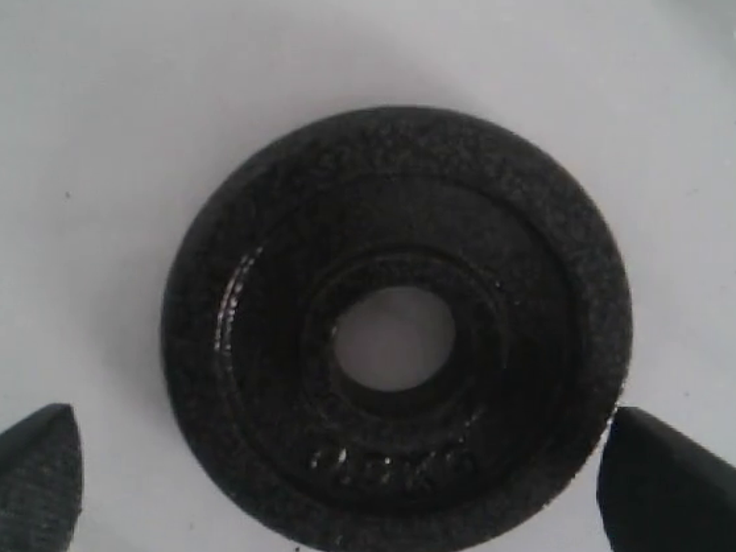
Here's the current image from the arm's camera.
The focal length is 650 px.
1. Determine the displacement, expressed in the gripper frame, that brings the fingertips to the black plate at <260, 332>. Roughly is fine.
left by 2 centimetres, up by 2 centimetres and forward by 1 centimetre
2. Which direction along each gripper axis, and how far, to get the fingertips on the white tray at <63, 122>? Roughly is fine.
left by 5 centimetres, up by 6 centimetres and forward by 2 centimetres
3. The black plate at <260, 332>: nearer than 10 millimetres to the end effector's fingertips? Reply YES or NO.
NO
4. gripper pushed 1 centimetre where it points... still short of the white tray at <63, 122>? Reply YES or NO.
YES
